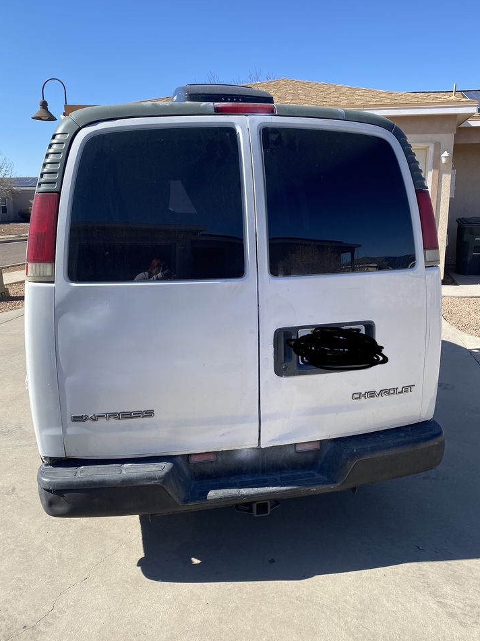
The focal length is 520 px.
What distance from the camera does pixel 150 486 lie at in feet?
7.58

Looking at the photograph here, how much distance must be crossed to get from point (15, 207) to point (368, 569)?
72.7 metres

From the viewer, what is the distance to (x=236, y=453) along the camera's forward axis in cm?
252

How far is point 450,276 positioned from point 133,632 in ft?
35.9

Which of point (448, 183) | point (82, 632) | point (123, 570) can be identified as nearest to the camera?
point (82, 632)

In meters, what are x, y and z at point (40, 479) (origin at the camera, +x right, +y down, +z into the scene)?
(-0.90, 0.71, 2.35)

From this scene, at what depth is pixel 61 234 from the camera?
90.0 inches

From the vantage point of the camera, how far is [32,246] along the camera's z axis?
2.29 meters

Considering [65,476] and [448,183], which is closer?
[65,476]

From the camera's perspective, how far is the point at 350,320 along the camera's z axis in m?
2.50

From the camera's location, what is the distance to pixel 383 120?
270 centimetres

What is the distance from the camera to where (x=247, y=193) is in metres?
2.42

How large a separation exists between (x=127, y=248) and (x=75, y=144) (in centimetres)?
51

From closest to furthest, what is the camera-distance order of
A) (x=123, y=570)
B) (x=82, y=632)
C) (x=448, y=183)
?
(x=82, y=632)
(x=123, y=570)
(x=448, y=183)

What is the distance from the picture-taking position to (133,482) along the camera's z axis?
2308 millimetres

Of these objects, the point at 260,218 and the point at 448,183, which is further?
the point at 448,183

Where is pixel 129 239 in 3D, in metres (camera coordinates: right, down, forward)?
(-0.49, -0.36, 2.34)

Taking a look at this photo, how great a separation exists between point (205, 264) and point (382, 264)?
88 centimetres

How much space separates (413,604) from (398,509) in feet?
2.75

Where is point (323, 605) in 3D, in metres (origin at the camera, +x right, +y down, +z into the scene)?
(0.39, 1.33, 2.43)

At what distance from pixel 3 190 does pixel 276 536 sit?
56.7 meters

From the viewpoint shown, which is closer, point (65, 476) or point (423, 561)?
point (65, 476)

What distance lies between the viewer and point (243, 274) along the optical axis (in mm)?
2387
